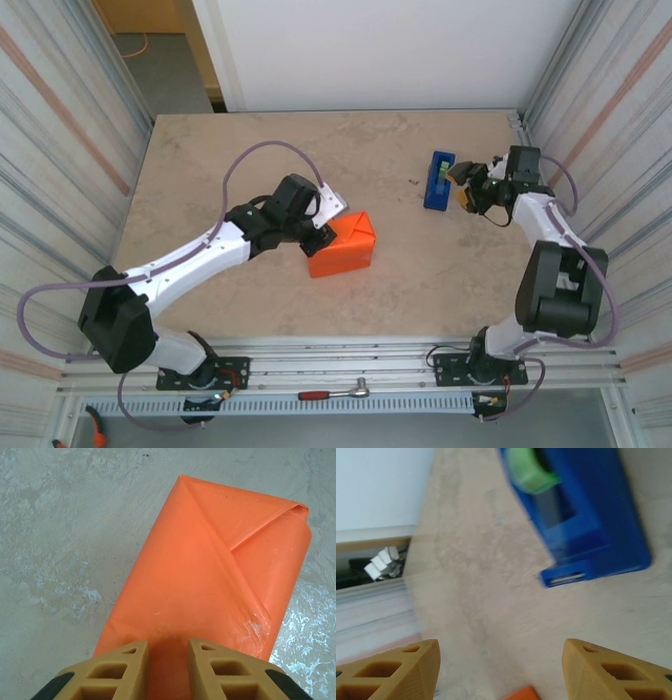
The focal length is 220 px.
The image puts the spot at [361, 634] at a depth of 0.800 metres.
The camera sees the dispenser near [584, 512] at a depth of 0.139 metres.
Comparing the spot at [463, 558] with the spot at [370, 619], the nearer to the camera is the spot at [463, 558].
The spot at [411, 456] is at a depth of 0.468 metres.
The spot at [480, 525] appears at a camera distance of 0.340 metres.
